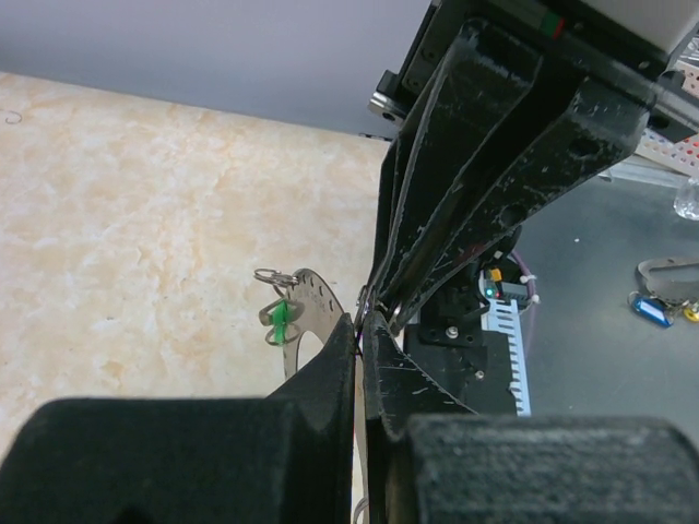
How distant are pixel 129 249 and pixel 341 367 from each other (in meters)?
0.503

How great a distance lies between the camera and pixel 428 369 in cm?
48.8

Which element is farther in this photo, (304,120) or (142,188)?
(304,120)

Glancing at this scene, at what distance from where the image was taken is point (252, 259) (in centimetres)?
55.1

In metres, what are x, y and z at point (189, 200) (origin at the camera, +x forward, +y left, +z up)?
(0.597, 0.200, 0.077)

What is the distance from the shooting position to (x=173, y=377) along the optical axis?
45.2cm

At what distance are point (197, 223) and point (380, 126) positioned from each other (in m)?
0.351

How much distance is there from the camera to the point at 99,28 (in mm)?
710

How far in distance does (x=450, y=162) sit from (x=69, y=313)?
18.46 inches

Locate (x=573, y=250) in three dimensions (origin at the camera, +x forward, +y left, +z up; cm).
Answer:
(61.8, -29.9, 1.5)

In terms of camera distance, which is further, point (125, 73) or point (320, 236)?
point (125, 73)

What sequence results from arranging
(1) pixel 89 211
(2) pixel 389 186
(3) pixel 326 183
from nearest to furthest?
(2) pixel 389 186
(1) pixel 89 211
(3) pixel 326 183

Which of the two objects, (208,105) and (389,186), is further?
(208,105)

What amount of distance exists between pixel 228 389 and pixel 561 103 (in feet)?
1.331

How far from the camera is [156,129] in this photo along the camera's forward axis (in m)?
0.675

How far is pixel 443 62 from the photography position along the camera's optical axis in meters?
0.120

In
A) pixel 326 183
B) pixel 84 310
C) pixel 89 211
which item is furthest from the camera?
pixel 326 183

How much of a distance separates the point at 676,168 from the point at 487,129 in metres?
0.806

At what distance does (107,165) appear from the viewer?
2.030 ft

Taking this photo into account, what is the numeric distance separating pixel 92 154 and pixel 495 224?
2.056 ft

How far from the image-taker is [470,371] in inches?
19.16

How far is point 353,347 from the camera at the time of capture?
121 mm

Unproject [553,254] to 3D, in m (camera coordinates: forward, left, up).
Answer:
(0.610, -0.267, 0.009)
